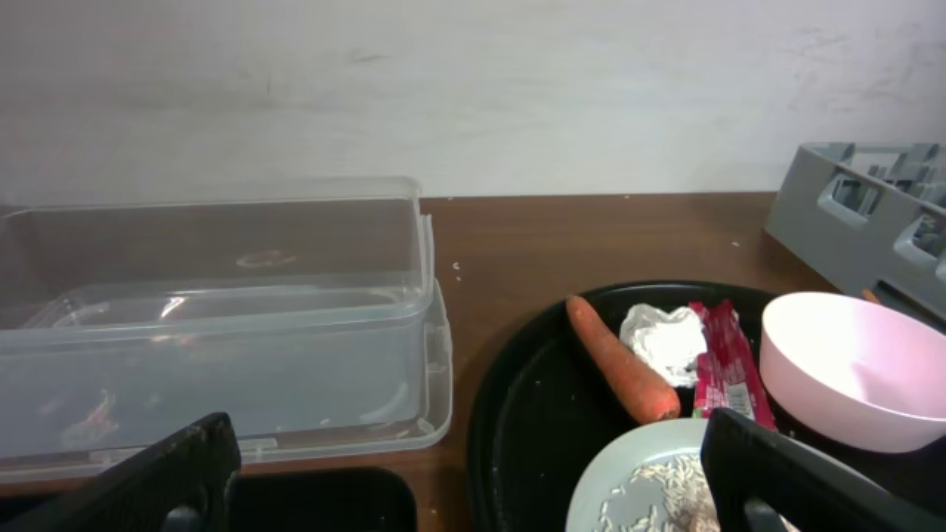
### From the spot where the gripper fingertips meet, where is the red wrapper? I want three numbers in centimetres, along the camera axes x right, y up, z backward.
(17.8, -4.2, -24.1)

### where's the white tissue relative to the fingertips? xyz in centimetres, axes x right, y up, z backward
(13.3, -1.5, -24.7)

